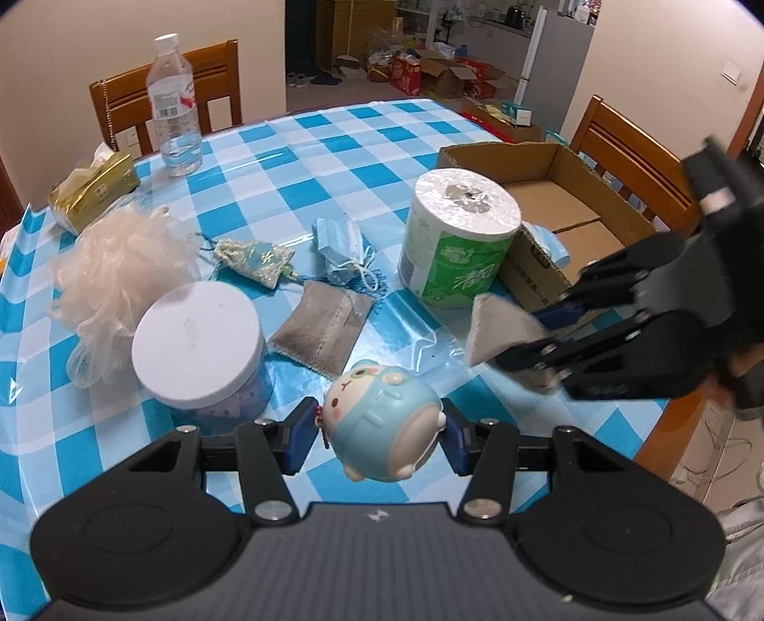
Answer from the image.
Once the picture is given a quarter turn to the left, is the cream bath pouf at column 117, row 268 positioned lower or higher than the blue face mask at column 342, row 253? Lower
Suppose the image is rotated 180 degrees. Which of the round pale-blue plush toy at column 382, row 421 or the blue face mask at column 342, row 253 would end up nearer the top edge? The round pale-blue plush toy
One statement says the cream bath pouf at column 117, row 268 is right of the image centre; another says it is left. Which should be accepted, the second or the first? The second
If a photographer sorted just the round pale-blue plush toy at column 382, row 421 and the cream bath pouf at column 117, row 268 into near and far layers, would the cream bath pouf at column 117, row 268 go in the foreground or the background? The background
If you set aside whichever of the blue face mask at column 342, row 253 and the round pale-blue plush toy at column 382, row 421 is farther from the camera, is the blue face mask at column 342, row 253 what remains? No
